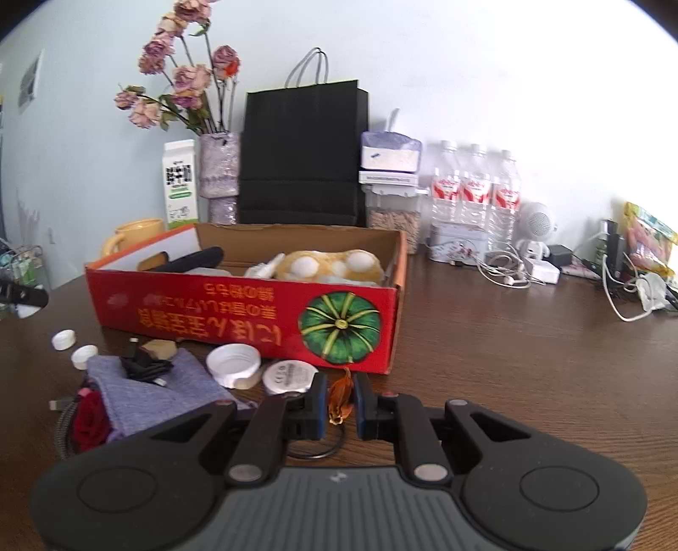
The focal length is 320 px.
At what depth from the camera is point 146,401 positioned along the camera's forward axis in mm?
151

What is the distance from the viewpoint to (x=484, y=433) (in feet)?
0.22

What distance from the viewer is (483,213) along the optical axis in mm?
564

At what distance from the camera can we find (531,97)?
1.531 feet

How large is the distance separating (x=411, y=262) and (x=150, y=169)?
0.83 meters

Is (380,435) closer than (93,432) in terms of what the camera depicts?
Yes

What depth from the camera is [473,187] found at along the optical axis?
549 mm

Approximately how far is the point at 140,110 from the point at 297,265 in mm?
572

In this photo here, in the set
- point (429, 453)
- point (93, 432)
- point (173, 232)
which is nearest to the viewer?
point (429, 453)

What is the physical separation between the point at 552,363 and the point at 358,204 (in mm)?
437

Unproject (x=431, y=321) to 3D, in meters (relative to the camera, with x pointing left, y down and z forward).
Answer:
(-0.099, 0.017, 0.332)

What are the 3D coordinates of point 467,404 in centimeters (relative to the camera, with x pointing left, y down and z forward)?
(-3.9, 3.0, 8.7)

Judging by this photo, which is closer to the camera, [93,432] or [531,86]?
[93,432]

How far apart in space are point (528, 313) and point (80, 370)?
0.51 m

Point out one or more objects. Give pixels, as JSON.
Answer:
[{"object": "orange trinket", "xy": [341, 396]}]

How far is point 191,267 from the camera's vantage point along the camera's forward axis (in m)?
0.35

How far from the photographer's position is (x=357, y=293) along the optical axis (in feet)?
0.69

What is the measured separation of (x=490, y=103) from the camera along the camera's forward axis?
503mm
